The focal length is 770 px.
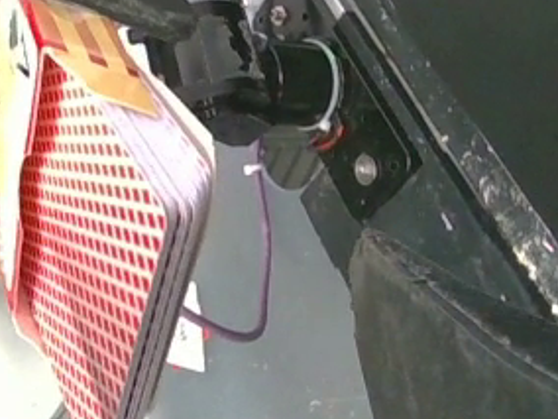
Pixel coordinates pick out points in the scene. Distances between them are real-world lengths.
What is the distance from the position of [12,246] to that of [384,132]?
1.254 ft

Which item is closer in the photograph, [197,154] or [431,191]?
[197,154]

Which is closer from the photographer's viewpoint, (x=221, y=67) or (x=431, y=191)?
(x=221, y=67)

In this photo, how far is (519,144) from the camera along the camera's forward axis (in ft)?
1.465

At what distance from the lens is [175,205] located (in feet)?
0.376

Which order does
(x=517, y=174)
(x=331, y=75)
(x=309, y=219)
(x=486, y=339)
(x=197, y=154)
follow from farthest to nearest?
(x=309, y=219) > (x=331, y=75) > (x=517, y=174) > (x=197, y=154) > (x=486, y=339)

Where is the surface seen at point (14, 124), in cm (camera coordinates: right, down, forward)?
(-5.8, -1.9, 16.3)

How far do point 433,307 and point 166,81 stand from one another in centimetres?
38.6

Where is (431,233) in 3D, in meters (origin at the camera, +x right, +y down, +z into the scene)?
(0.093, 0.013, 0.506)

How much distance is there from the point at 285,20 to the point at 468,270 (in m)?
0.236

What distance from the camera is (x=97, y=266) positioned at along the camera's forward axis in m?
0.136

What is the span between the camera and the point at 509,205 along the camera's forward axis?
0.459 metres

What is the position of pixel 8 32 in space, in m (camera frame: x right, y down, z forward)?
(-0.061, -0.040, 0.165)

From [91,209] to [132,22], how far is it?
0.051 metres

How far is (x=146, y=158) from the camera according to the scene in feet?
0.397

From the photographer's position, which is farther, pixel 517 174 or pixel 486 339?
pixel 517 174

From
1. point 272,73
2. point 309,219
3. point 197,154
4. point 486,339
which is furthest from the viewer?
point 309,219

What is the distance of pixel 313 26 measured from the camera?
57.9 cm

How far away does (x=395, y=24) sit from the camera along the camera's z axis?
1.683 ft

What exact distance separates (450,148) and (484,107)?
37mm

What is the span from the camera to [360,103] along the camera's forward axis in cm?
53.9

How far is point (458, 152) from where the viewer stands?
48.4cm

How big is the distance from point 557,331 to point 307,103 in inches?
17.43
